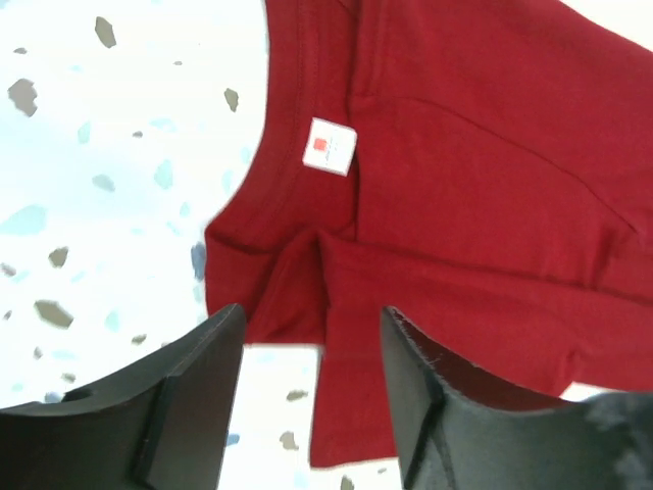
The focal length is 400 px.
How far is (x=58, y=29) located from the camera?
187 mm

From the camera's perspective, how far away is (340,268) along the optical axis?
9.62 inches

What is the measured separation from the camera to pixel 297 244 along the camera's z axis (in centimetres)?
23.5

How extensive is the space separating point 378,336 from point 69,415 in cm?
22.4

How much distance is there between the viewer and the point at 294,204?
0.229 metres

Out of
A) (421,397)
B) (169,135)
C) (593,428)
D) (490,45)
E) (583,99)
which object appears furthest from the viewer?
(583,99)

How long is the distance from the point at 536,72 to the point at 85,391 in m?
0.273

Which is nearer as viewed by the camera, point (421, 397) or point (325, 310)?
point (421, 397)

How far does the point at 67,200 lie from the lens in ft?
0.674

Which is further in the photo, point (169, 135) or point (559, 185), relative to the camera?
point (559, 185)

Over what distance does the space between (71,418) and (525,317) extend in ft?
0.946

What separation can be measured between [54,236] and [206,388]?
162 mm

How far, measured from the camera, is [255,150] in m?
0.220

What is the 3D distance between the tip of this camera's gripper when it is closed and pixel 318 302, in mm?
100

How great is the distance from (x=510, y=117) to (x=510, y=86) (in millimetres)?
18

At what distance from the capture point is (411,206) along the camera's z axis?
9.58 inches

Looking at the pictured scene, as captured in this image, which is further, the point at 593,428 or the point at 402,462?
the point at 402,462

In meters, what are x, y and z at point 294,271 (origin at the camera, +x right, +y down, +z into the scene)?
(-0.023, 0.014, 0.238)

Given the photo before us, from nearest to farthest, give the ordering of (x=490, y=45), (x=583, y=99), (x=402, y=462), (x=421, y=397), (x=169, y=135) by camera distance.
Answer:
(x=421, y=397), (x=402, y=462), (x=169, y=135), (x=490, y=45), (x=583, y=99)

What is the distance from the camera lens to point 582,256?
28.0 cm

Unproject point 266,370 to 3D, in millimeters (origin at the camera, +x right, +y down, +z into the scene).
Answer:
(-42, 78, 254)

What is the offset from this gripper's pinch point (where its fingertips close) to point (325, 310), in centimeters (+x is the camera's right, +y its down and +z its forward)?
(0.4, 1.5, 10.2)

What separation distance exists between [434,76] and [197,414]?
208 millimetres

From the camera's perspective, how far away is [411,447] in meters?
0.096

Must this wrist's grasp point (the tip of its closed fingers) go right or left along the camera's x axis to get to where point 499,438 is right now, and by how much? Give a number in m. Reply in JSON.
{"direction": "right", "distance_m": 0.028}

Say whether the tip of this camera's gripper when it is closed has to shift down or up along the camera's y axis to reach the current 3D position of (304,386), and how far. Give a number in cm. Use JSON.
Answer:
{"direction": "down", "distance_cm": 6.7}

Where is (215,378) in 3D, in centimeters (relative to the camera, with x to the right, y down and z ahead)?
(-3.3, 3.6, 11.0)
